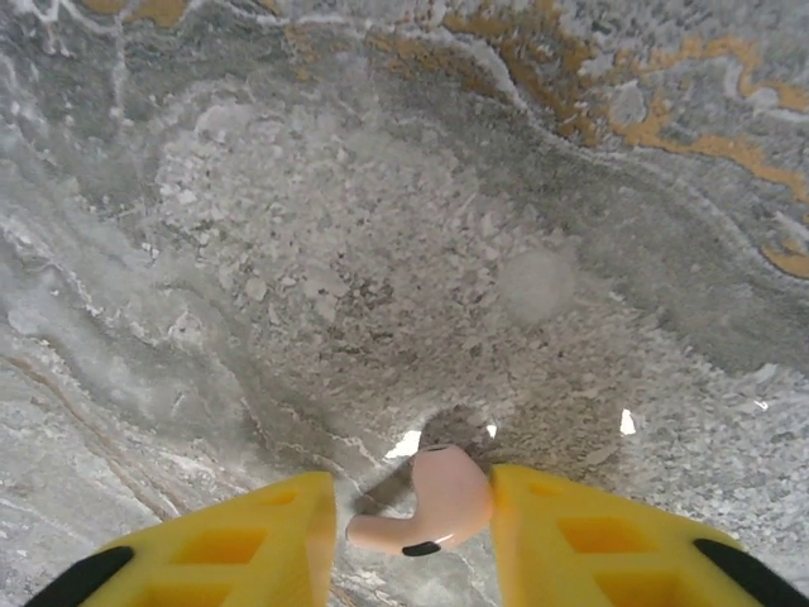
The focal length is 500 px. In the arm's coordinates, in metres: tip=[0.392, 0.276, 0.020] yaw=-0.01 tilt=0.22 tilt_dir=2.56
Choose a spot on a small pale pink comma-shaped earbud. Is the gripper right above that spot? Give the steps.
Small pale pink comma-shaped earbud: at (430, 502)
Going straight down, the gripper lands at: (411, 491)
Gap right in the image: about 0.004 m
Gap up in the image: about 0.002 m
Image right, in the arm's axes = (cos(yaw), sin(yaw)) = (cos(-0.01), sin(-0.01)) = (1.000, -0.010)
Image up, in the arm's axes = (-sin(yaw), cos(yaw)) = (0.010, 1.000)
Move = gap right * image right + gap up * image up = 0.004 * (1.000, -0.010) + 0.002 * (0.010, 1.000) = (0.004, 0.002) m
New position = tip + move = (0.392, 0.276) + (0.004, 0.002) = (0.396, 0.278) m
Length of the move = sqrt(0.004^2 + 0.002^2) = 0.004 m
Lined up (within 0.02 m)? 0.004 < 0.02, so yes
